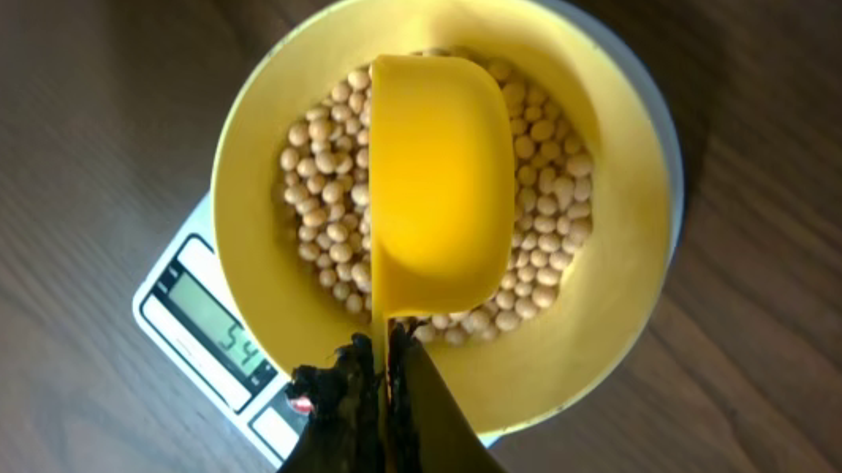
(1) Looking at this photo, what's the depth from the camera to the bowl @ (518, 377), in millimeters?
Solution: 146 mm
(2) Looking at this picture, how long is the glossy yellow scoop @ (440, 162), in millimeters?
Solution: 53 mm
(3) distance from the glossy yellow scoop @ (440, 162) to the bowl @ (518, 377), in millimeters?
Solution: 80 mm
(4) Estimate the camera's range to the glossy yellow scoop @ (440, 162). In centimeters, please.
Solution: 9.9 cm
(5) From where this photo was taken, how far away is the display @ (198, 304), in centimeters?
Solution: 22.5 cm
